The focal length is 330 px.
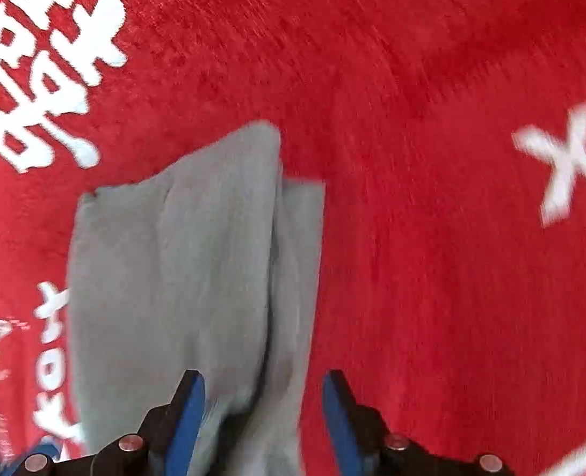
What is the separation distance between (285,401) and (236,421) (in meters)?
0.027

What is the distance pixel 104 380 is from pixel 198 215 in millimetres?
123

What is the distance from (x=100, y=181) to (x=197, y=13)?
167 millimetres

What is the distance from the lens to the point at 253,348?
152 mm

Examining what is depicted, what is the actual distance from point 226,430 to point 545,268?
0.181 m

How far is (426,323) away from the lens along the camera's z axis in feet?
0.521

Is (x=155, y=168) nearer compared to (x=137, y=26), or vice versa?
(x=137, y=26)

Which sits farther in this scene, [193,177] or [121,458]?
[193,177]

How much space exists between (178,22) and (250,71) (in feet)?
0.181

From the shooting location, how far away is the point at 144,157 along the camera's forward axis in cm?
23.6

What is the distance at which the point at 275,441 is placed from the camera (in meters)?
0.141

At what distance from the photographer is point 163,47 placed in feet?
0.546

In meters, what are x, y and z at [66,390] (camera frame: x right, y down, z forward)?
(-0.275, 0.176, 0.300)

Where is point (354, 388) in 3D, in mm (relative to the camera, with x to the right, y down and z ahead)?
(33, 77, 158)

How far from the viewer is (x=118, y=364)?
0.175m

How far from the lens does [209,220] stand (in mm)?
179

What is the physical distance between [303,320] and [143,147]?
176mm

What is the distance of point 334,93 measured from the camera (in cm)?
19.3

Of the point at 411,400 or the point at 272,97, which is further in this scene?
the point at 272,97

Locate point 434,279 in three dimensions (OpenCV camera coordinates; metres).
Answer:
(0.075, 0.020, 0.163)

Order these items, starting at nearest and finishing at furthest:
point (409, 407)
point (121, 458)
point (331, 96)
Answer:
point (121, 458) < point (409, 407) < point (331, 96)

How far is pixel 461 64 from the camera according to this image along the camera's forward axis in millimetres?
161

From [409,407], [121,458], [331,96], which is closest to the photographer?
[121,458]
